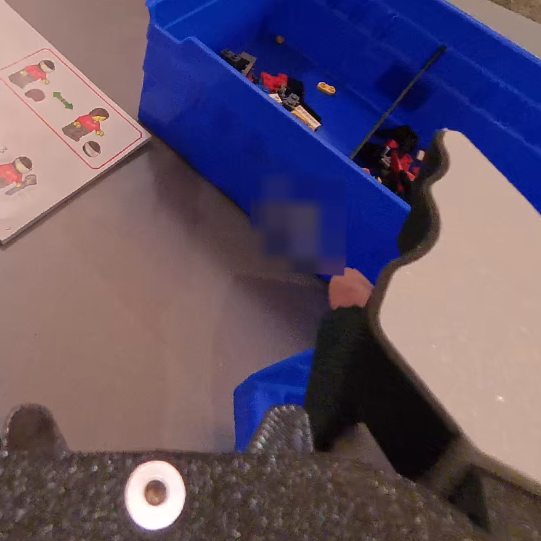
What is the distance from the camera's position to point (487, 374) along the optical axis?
7.7 cm

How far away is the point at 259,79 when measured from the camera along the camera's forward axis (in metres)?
0.391

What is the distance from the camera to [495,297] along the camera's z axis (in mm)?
87

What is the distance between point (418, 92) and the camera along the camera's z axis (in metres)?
0.425

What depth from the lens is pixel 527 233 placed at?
0.098 m

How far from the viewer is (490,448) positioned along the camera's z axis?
70 mm

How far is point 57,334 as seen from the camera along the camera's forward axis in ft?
0.856
